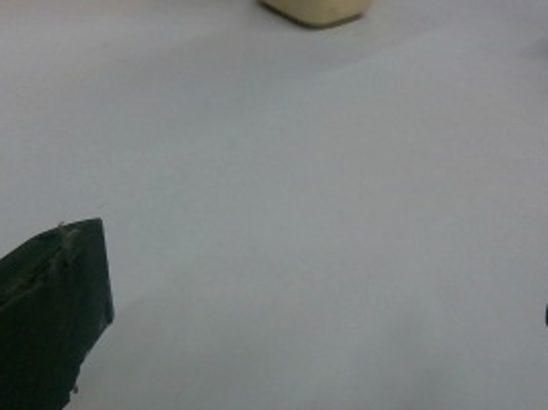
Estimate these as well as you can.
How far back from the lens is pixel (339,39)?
13.2 inches
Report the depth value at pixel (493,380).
5.8 inches
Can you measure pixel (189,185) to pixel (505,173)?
6.5 inches
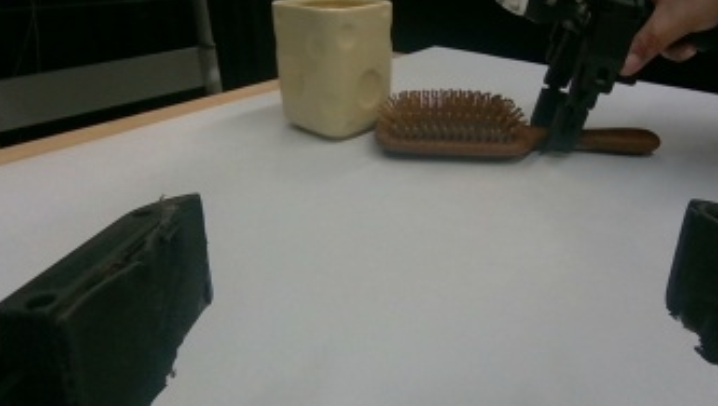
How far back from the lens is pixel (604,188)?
13.0 inches
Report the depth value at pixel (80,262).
2.7 inches
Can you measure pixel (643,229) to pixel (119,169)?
14.8 inches
